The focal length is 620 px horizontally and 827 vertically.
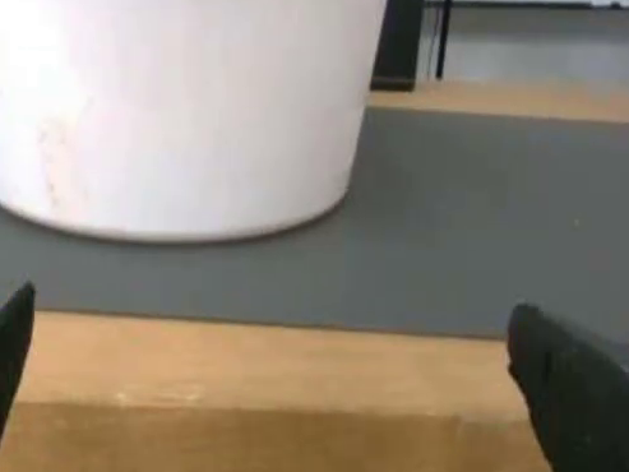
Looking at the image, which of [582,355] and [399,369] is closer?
[582,355]

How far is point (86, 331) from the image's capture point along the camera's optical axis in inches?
7.71

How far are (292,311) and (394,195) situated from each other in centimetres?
14.6

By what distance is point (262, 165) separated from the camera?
0.26 meters

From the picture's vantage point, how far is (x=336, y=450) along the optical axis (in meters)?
0.18

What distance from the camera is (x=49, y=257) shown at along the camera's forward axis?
0.782 feet

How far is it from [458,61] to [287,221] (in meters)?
3.07

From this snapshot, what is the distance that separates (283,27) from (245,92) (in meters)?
0.02

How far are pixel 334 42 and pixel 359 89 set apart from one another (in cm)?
3.5

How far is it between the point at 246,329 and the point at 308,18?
0.10 meters

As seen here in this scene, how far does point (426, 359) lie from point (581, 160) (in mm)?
315

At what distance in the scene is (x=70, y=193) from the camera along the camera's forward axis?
0.24 meters

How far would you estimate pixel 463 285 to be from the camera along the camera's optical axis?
25.6 centimetres

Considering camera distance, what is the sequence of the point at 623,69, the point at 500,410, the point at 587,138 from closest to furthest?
the point at 500,410 < the point at 587,138 < the point at 623,69

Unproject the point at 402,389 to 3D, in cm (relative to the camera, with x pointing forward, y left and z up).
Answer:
(18.8, -2.6, -3.4)

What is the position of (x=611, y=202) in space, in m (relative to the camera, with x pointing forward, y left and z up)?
(0.380, -0.165, 0.013)

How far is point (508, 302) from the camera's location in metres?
0.25

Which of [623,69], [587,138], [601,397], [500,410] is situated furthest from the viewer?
[623,69]

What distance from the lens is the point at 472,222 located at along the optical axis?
0.33m

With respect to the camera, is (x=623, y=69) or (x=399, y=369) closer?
(x=399, y=369)

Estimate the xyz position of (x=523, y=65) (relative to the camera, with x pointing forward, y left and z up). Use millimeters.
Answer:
(3273, -994, 609)

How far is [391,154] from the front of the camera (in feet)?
1.43

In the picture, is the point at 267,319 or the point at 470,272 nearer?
the point at 267,319
